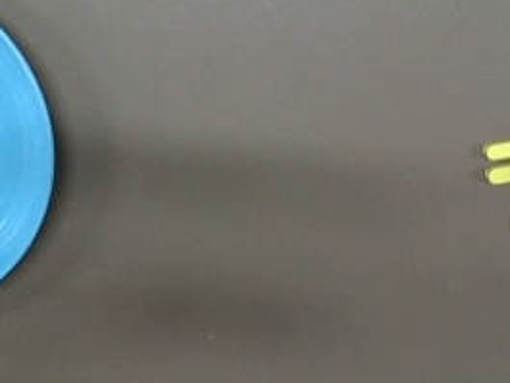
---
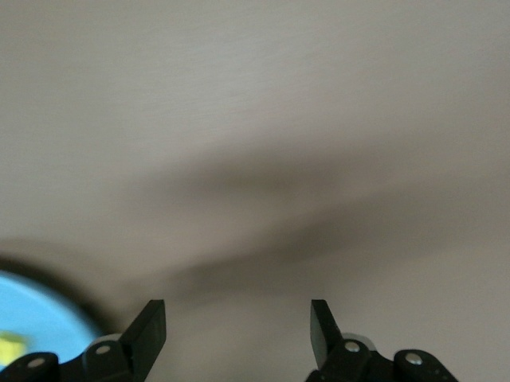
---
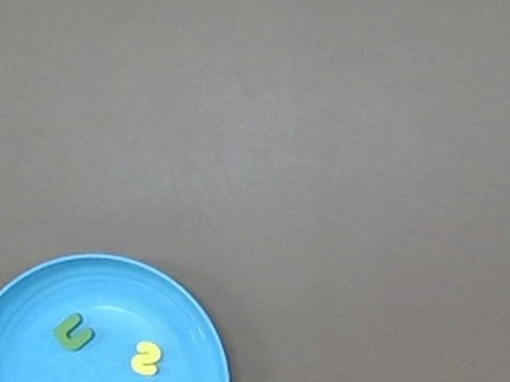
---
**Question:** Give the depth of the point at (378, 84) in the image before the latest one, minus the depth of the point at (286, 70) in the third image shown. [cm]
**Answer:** -35.9 centimeters

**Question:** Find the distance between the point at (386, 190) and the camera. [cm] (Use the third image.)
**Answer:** roughly 53.7 centimeters

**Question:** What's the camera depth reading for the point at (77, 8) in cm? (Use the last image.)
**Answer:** roughly 55.1 centimeters

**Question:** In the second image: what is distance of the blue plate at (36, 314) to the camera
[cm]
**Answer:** roughly 20.7 centimeters

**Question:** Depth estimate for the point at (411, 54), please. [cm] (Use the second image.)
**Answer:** roughly 18.4 centimeters

